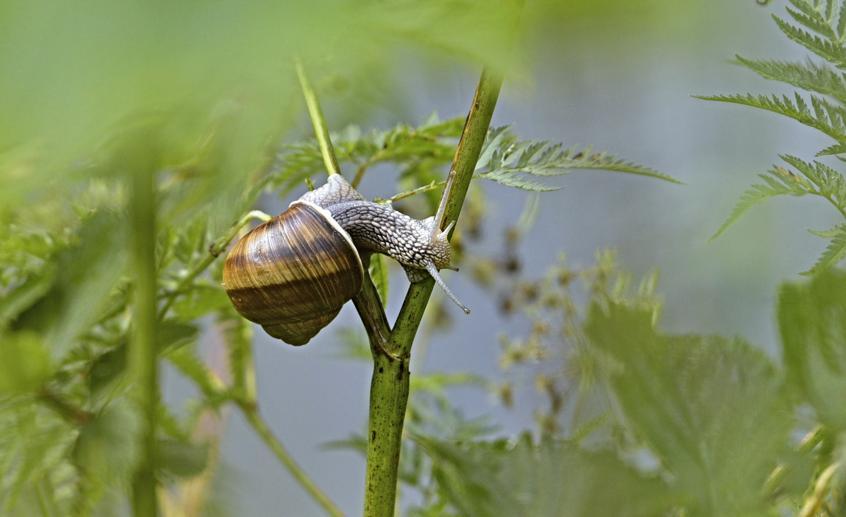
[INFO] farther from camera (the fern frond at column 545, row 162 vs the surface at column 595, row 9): the fern frond at column 545, row 162
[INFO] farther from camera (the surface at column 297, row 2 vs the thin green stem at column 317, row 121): the thin green stem at column 317, row 121
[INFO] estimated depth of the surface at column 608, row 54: 91 mm
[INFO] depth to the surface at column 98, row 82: 88 mm
